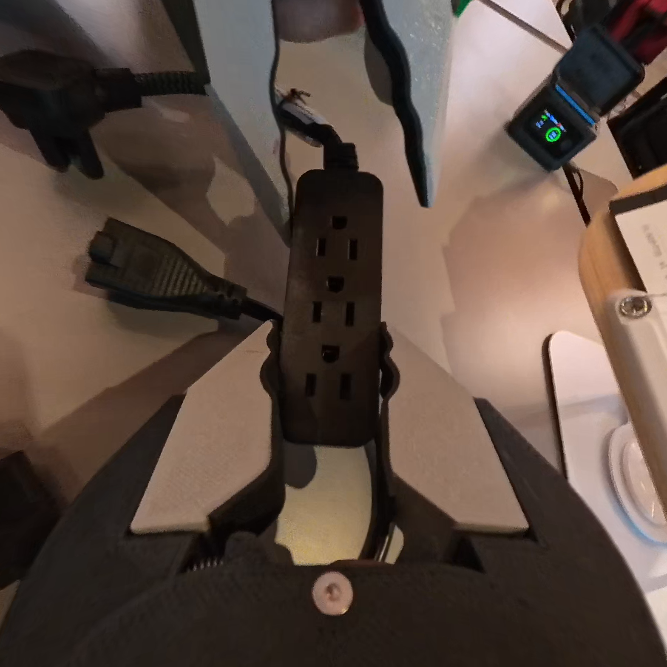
Is the camera closer to the point at <114, 44> than to the point at <469, 20>?
yes
what depth is the point at <234, 583> at
Use cm. Just the number.
4.8
Estimate the distance from the camera to the point at <391, 87>. Use cm. Just the number.
14.9
Compute the depth of the point at <353, 51> in camera coordinates. Use cm. Just the number.
32.5
Compute the depth of the point at <259, 30> in camera coordinates. Use cm. Just the number.
12.2
what's the real distance the point at <469, 20> to the point at <353, 51>
Use cm. Just the number.
25.4
depth of the point at <470, 469>
Use cm. Just the number.
7.2
